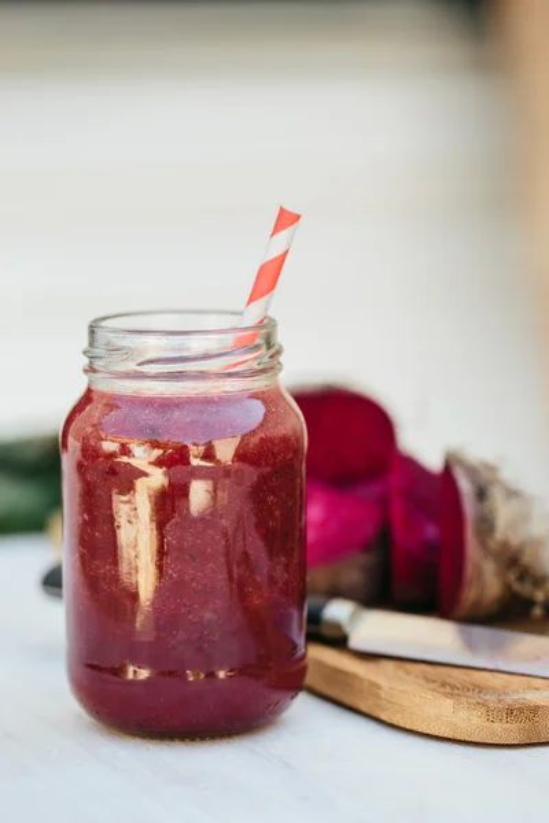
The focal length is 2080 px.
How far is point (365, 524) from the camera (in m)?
0.787
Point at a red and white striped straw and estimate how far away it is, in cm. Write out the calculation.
Pixel: (271, 268)
Endpoints: (249, 325), (291, 211)
Size in pixels = √((291 - 249)² + (325 - 211)²) = 121 px
Actual size ≈ 3.8 cm
Depth = focal length × actual size / size in pixels = 2080 × 3.8 / 121 = 65.3 cm
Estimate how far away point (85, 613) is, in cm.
66.2
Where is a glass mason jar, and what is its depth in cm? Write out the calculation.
Pixel: (185, 526)
Endpoints: (181, 312), (185, 735)
Size in pixels = √((185 - 181)² + (735 - 312)²) = 423 px
Actual size ≈ 13.3 cm
Depth = focal length × actual size / size in pixels = 2080 × 13.3 / 423 = 65.4 cm
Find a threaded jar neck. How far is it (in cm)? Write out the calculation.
Pixel: (180, 353)
Endpoints: (84, 353), (280, 353)
Size in pixels = 280 - 84 = 196 px
Actual size ≈ 6.2 cm
Depth = focal length × actual size / size in pixels = 2080 × 6.2 / 196 = 65.8 cm
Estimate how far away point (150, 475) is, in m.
0.644
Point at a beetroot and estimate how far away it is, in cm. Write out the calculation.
Pixel: (475, 539)
Endpoints: (475, 619), (476, 461)
Size in pixels = √((476 - 475)² + (619 - 461)²) = 158 px
Actual size ≈ 5.7 cm
Depth = focal length × actual size / size in pixels = 2080 × 5.7 / 158 = 75.0 cm
